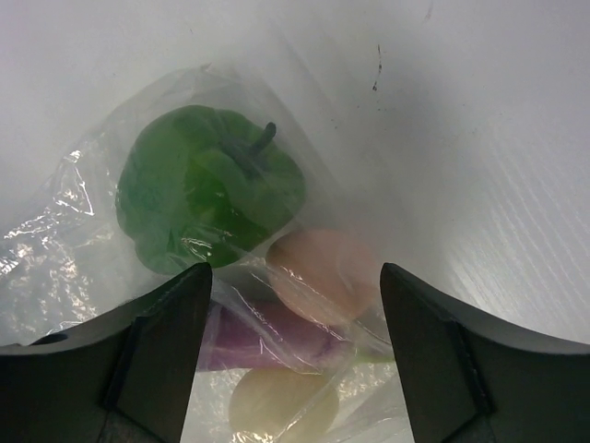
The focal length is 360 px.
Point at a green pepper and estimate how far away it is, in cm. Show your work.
Position in the image: (207, 188)
Edges: (162, 115), (243, 255)
Size in pixels = sqrt((243 - 162)^2 + (255 - 115)^2) = 162 px
Physical size: about 7.0 cm
Distance = focal length * physical size / size in pixels = 360 * 7.0 / 162 = 15.6 cm
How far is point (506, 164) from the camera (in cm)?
17.9
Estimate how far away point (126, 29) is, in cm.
22.8
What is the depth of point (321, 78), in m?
0.199
